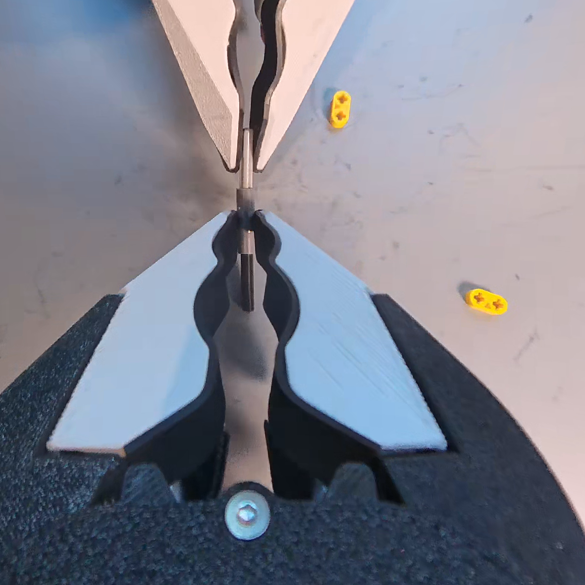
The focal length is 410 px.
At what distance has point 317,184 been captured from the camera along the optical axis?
16.9 centimetres

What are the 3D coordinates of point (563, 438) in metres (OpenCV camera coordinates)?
(0.104, 0.055, 0.178)

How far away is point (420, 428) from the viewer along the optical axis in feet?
0.234

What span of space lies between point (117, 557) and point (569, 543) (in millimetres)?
57

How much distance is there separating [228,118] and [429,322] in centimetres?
11.1

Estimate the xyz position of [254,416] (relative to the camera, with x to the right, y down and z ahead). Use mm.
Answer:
(-15, 44, 156)

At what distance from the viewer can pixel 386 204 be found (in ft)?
0.570

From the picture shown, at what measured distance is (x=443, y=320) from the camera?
0.174m

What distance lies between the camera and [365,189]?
0.173 meters

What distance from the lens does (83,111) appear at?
152 mm

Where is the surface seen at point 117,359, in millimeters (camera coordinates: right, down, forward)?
(-34, 12, 76)

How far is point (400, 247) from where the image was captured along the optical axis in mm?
173

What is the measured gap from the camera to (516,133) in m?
0.189

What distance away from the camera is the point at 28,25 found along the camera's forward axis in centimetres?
15.1
